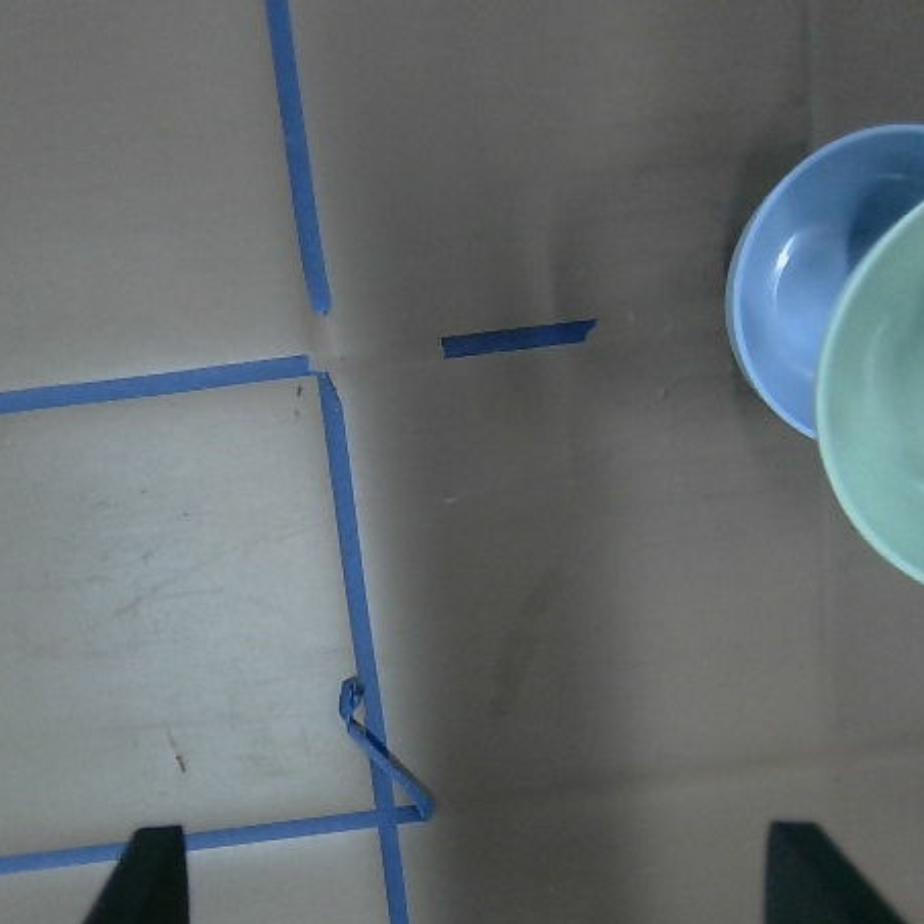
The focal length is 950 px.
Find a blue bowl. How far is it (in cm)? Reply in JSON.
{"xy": [855, 189], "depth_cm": 42.1}
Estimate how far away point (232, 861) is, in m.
0.50
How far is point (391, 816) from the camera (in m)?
0.50
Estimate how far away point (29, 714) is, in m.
0.48
